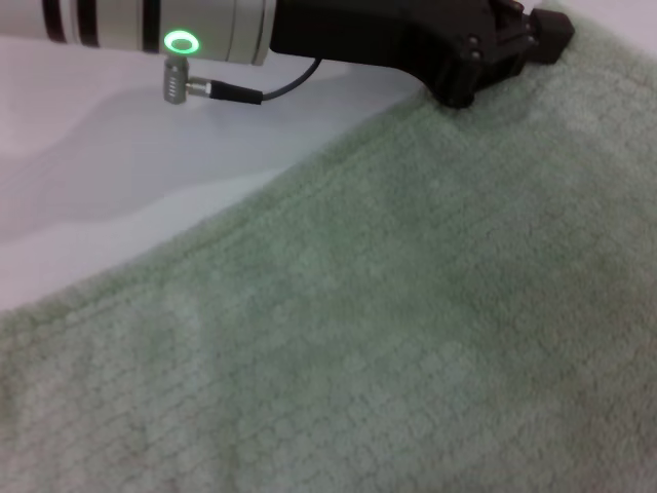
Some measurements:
The z-distance from the camera to pixel 516,281 is 9.6 in.
The estimated depth of pixel 486,256 from the camera is 9.9 in.
The depth of pixel 16,452 is 9.8 in.
Pixel 253,375 sits 9.6 in from the camera.
